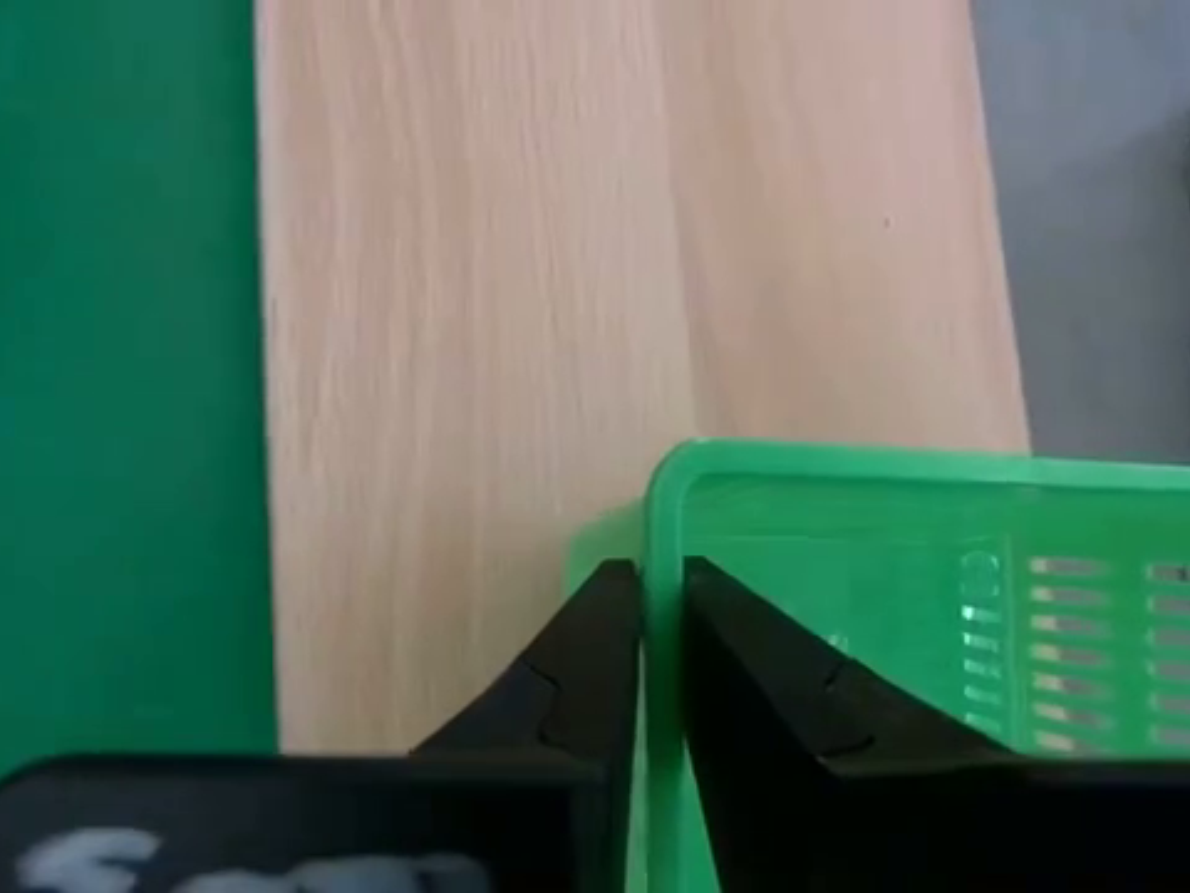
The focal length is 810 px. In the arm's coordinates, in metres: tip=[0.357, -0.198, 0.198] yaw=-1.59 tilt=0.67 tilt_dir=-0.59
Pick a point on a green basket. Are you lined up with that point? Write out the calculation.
Green basket: at (1074, 596)
Spot straight below the gripper: (535, 598)
Error right in the image ≈ 0.108 m
Error up in the image ≈ 0.000 m
Image right, in the arm's axes = (cos(yaw), sin(yaw)) = (cos(-1.59), sin(-1.59)) = (-0.019, -1.000)
Image up, in the arm's axes = (-sin(yaw), cos(yaw)) = (1.000, -0.019)
Move = error right × image right + error up × image up = 0.108 × (-0.019, -1.000) + 0.000 × (1.000, -0.019) = (-0.002, -0.108) m
Target = tip + move = (0.357, -0.198) + (-0.002, -0.108) = (0.355, -0.306) m
Length of the move = √((-0.002)² + (-0.108)²) = 0.108 m
Lined up (within 0.02 m)? 0.108 ≥ 0.02, so no
